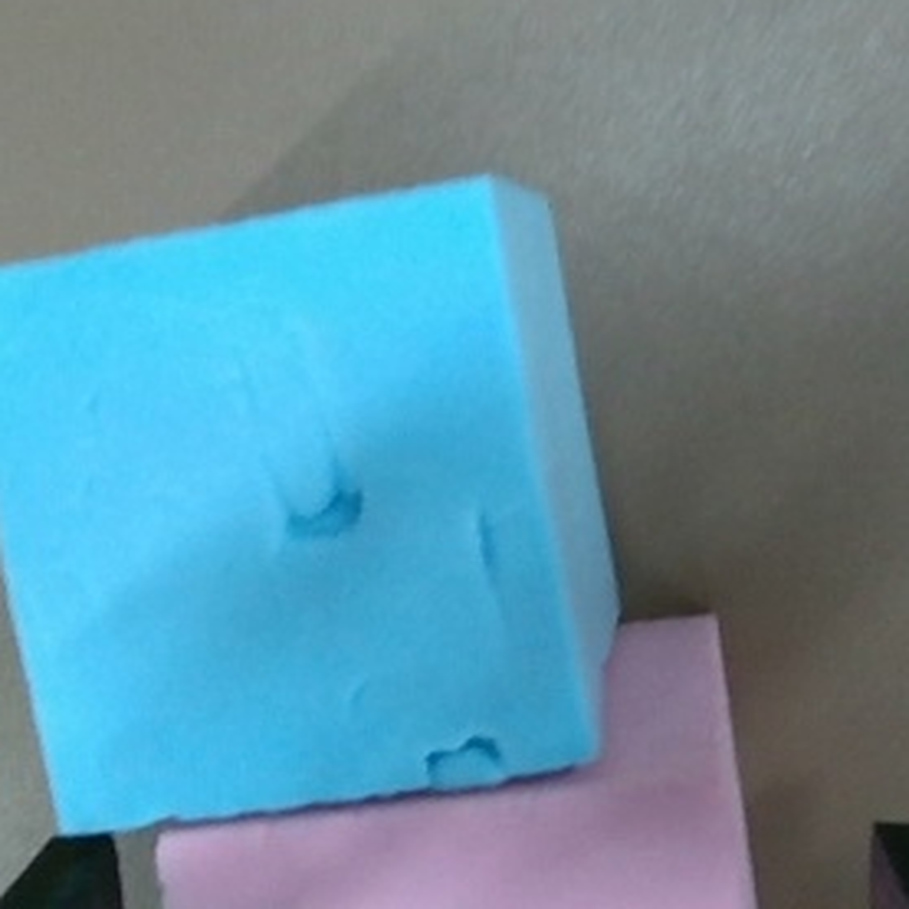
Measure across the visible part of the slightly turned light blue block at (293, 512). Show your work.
Real size ≈ 6.2 cm
Endpoints: (240, 224), (346, 799)
Apparent size = √((346 - 240)² + (799 - 224)²) = 585 px
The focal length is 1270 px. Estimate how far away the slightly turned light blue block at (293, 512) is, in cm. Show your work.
Distance = focal length · real size / apparent size = 1270 · 6.2 / 585 = 13.5 cm
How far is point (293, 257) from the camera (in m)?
0.132
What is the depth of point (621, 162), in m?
0.183
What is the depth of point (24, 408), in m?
0.135
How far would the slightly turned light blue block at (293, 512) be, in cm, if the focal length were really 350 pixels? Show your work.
Distance = focal length · real size / apparent size = 350 · 6.2 / 585 = 3.7 cm
